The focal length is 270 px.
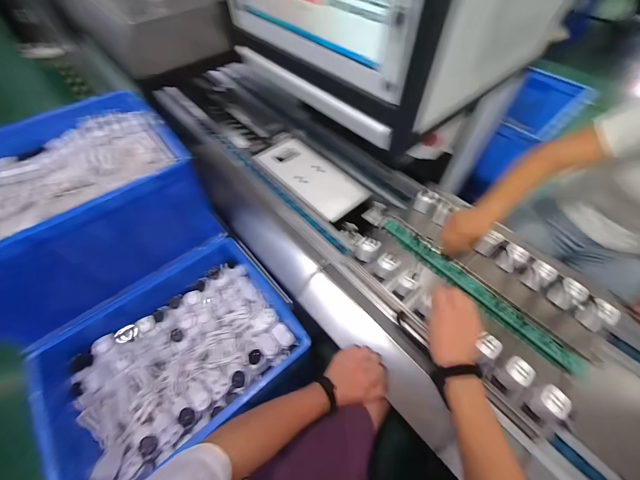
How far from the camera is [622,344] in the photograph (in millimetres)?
578

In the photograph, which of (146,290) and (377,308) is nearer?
(377,308)

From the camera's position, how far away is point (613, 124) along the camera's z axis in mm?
569

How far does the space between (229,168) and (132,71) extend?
413 mm

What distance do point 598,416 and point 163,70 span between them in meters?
1.445

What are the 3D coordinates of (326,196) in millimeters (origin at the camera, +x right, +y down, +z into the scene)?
(21, -141, 876)

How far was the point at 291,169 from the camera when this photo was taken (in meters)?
0.926

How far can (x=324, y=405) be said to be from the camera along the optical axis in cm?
50.7

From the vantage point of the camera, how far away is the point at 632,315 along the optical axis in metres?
0.592

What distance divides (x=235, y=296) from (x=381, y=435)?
2.132 ft

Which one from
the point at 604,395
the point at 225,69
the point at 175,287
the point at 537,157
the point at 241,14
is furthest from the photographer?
the point at 225,69

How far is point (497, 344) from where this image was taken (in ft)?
1.647

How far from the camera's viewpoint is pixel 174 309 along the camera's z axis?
2.516 feet

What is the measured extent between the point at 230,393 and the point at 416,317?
49.3 cm

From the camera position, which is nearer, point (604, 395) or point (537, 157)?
point (604, 395)

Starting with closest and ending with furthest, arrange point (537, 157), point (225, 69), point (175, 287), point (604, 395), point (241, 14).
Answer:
1. point (604, 395)
2. point (537, 157)
3. point (241, 14)
4. point (175, 287)
5. point (225, 69)

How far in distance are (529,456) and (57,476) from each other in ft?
3.091

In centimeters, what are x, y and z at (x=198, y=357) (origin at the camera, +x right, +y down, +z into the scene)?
(-31.8, 30.9, 71.4)

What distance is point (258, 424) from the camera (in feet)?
1.281

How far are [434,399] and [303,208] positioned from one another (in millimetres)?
571

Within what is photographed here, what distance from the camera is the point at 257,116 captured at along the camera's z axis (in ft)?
3.832

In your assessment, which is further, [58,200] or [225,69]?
[225,69]

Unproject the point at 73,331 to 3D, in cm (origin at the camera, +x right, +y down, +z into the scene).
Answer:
(-60.3, 22.4, 66.5)
